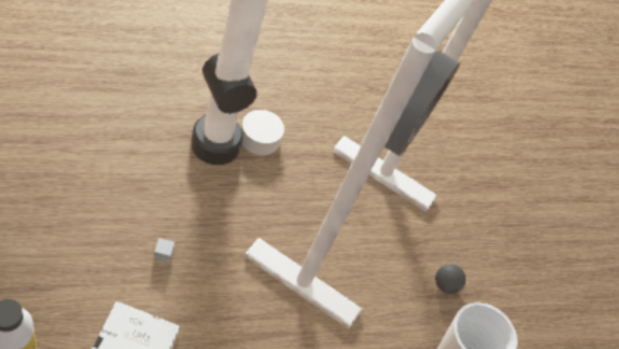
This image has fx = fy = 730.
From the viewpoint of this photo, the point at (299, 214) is 990mm away.
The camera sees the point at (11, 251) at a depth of 856mm.
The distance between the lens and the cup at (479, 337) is 910mm.
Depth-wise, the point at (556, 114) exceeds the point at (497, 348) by 350mm.
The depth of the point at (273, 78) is 1126mm.
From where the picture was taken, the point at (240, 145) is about 1001mm away.
